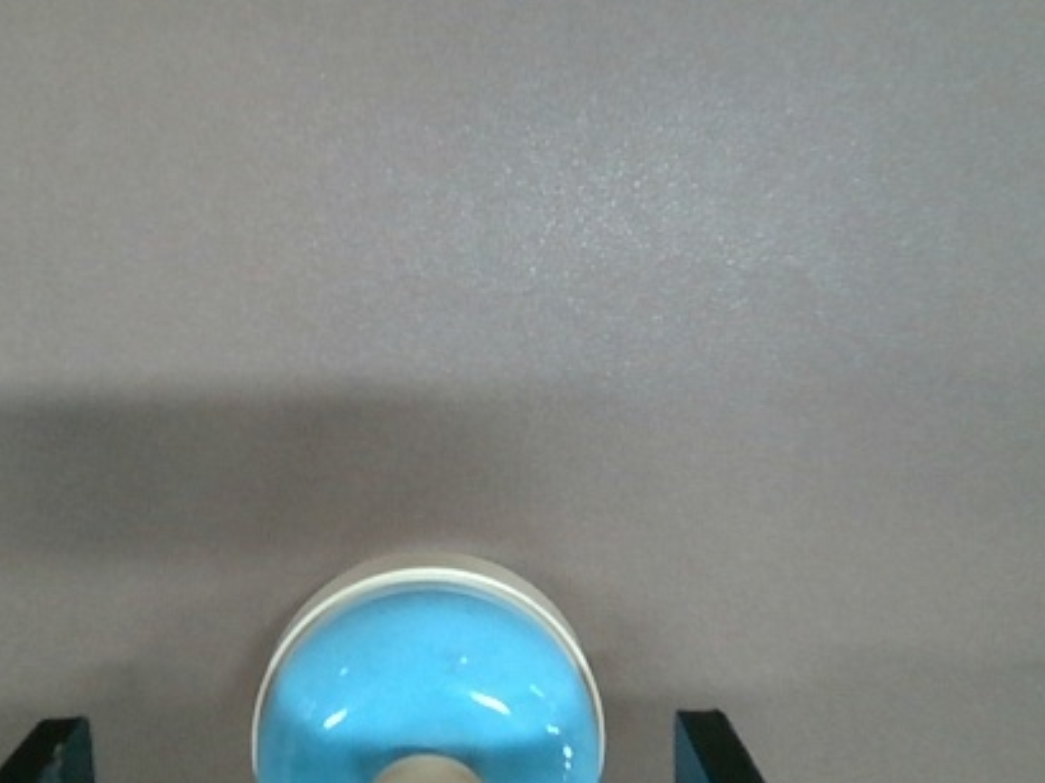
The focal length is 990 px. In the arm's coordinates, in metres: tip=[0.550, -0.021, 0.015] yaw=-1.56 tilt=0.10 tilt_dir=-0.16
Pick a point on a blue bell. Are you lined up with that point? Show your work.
Blue bell: at (424, 710)
Going straight down, the gripper lands at: (384, 733)
Offset right in the image ≈ 0.007 m
Offset up in the image ≈ 0.010 m
Image right, in the arm's axes = (cos(yaw), sin(yaw)) = (cos(-1.56), sin(-1.56)) = (0.011, -1.000)
Image up, in the arm's axes = (-sin(yaw), cos(yaw)) = (1.000, 0.011)
Move = offset right * image right + offset up * image up = 0.007 * (0.011, -1.000) + 0.010 * (1.000, 0.011) = (0.010, -0.007) m
Goal = tip + move = (0.550, -0.021) + (0.010, -0.007) = (0.560, -0.028) m
Length of the move = sqrt(0.010^2 + (-0.007)^2) = 0.012 m
Lined up (within 0.02 m)? 0.012 < 0.02, so yes
